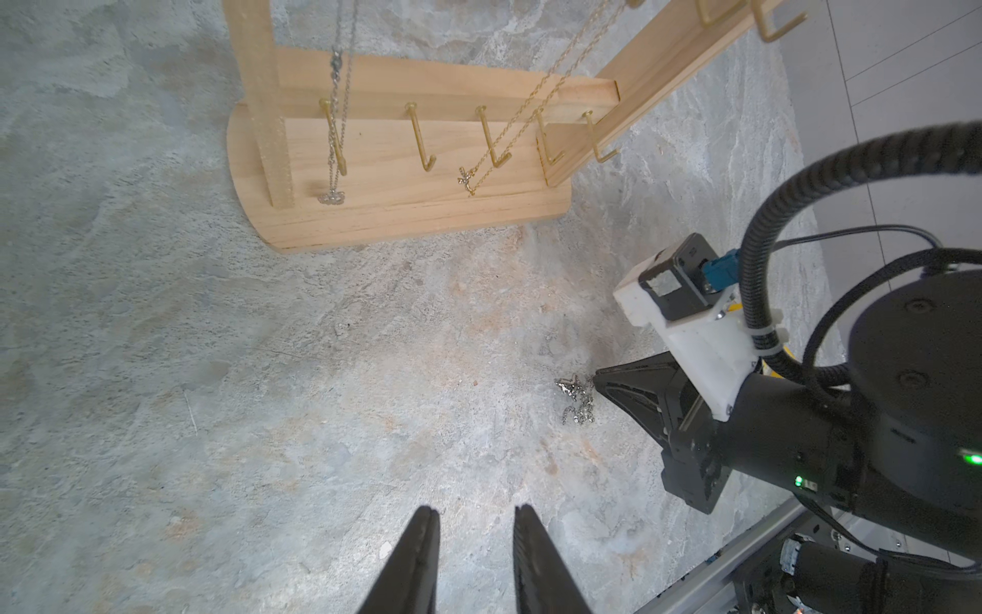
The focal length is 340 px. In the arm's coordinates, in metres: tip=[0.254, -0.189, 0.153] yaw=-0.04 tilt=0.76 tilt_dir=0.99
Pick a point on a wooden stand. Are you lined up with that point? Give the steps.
Wooden stand: pixel (400, 201)
Where the gripper would land, going straight down: (380, 440)
Offset right in the image ≈ 0.004 m
Offset up in the image ≈ 0.148 m
Image right, in the arm's axes = (cos(yaw), sin(yaw)) = (cos(-0.04), sin(-0.04)) = (0.999, -0.040)
Image up, in the arm's axes = (-sin(yaw), cos(yaw)) = (0.040, 0.999)
Move = offset right × image right + offset up × image up = 0.004 × (0.999, -0.040) + 0.148 × (0.040, 0.999) = (0.010, 0.148) m
Target = tip + move = (0.254, -0.189) + (0.010, 0.148) = (0.264, -0.041) m
Length of the move = √(0.010² + 0.148²) = 0.148 m
Lined up (within 0.02 m)? 0.148 ≥ 0.02, so no
